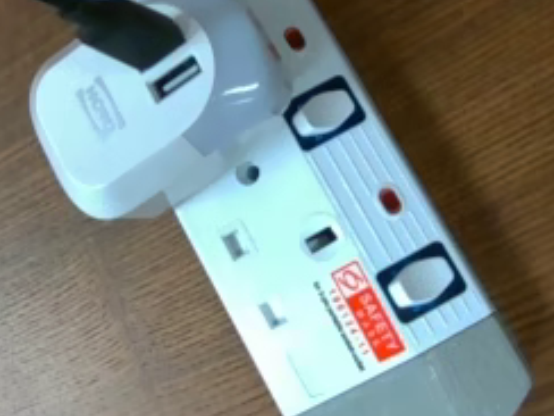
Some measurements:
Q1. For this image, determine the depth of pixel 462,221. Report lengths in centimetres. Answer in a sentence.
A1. From where the picture was taken, pixel 462,221 is about 22.2 centimetres away.

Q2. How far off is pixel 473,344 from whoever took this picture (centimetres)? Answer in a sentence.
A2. Looking through the camera, pixel 473,344 is about 20.4 centimetres away.

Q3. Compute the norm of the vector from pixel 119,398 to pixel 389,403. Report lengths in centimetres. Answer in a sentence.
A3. The real-world distance between pixel 119,398 and pixel 389,403 is approximately 10.0 centimetres.

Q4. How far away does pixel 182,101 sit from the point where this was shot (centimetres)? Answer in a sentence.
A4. Relative to the camera, pixel 182,101 sits at a depth of 18.4 centimetres.

